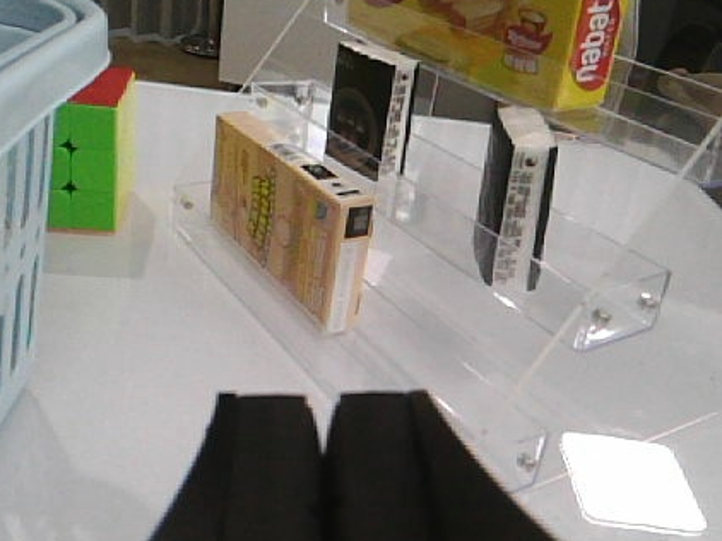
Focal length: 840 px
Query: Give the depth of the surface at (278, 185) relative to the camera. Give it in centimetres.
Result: Seen from the camera, the surface at (278, 185) lies at a depth of 49.7 cm.
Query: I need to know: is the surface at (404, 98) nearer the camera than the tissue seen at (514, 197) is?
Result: nope
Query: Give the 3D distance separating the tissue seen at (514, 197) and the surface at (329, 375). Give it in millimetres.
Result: The surface at (329, 375) lies at a distance from the tissue seen at (514, 197) of about 142 mm.
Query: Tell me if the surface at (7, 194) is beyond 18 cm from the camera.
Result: yep
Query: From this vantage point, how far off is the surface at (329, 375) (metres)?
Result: The estimated depth of the surface at (329, 375) from the camera is 0.458 m.
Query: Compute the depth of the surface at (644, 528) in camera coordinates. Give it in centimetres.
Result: The estimated depth of the surface at (644, 528) from the camera is 39.2 cm.
